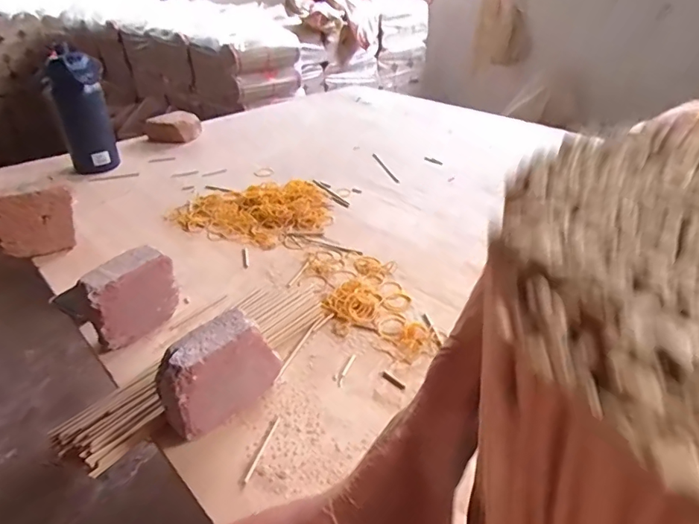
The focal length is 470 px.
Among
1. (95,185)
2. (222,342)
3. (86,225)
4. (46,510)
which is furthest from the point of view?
(46,510)

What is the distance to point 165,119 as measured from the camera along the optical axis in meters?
1.259

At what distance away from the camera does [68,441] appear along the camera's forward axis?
454 millimetres

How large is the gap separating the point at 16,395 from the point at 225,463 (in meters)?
1.420

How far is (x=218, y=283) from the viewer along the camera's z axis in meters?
0.703

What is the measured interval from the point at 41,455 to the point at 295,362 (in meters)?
1.183

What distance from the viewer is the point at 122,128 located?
2.286 m

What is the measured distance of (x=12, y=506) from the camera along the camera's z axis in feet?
3.801

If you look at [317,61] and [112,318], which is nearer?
[112,318]

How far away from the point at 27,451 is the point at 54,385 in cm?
26.5

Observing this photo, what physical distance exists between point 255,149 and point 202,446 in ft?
2.764

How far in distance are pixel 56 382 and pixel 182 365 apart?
1.413 metres

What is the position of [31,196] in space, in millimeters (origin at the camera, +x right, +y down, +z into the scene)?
(-488, -101, 711)

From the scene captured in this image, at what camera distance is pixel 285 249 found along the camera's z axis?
0.795 m

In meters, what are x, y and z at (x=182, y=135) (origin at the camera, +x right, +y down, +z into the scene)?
(-0.448, -0.336, 1.246)

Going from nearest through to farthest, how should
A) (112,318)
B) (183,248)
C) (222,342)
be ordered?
(222,342)
(112,318)
(183,248)

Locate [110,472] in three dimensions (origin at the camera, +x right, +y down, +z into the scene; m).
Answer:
(-0.653, 0.573, 1.263)

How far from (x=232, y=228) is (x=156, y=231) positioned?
0.131 m

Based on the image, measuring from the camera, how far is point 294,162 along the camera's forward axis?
48.88 inches

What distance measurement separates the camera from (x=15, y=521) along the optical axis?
1.142 m

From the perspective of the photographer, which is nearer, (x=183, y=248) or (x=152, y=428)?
(x=152, y=428)

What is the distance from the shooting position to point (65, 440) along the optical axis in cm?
45.4

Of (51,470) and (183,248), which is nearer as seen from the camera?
(183,248)
